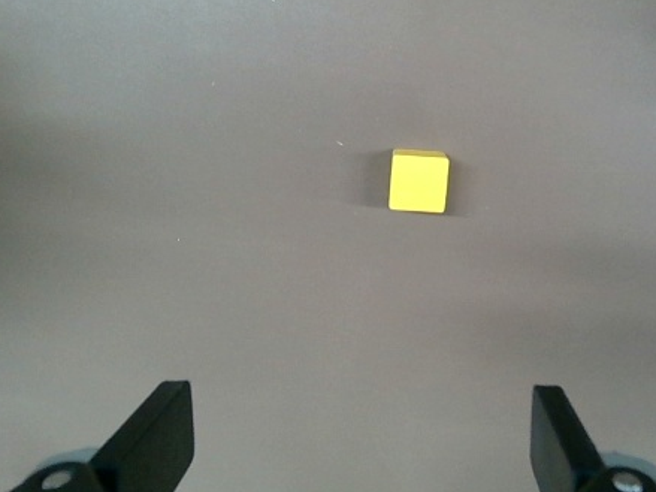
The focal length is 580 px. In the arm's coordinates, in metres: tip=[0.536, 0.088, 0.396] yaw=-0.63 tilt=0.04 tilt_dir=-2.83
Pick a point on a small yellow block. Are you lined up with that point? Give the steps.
Small yellow block: pixel (420, 172)
Where the gripper would land: (399, 197)
Gap right in the image ≈ 0.019 m
Gap up in the image ≈ 0.022 m
Image right, in the arm's axes = (cos(yaw), sin(yaw)) = (cos(-0.63), sin(-0.63)) = (0.808, -0.589)
Image up, in the arm's axes = (-sin(yaw), cos(yaw)) = (0.589, 0.808)
Move = gap right × image right + gap up × image up = 0.019 × (0.808, -0.589) + 0.022 × (0.589, 0.808) = (0.028, 0.007) m
New position = tip + move = (0.536, 0.088) + (0.028, 0.007) = (0.564, 0.095) m
Length of the move = √(0.028² + 0.007²) = 0.029 m
Lined up (within 0.02 m)? 0.029 ≥ 0.02, so no
